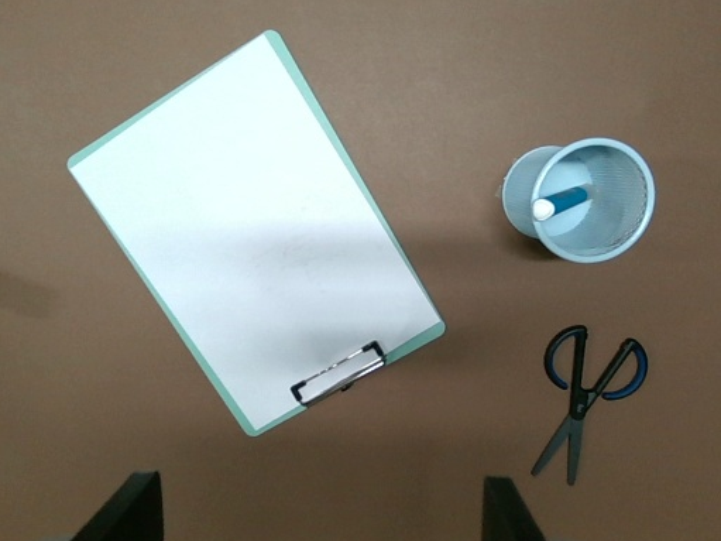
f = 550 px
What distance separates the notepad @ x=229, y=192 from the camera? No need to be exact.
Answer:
19 in
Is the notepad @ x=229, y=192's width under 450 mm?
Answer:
yes
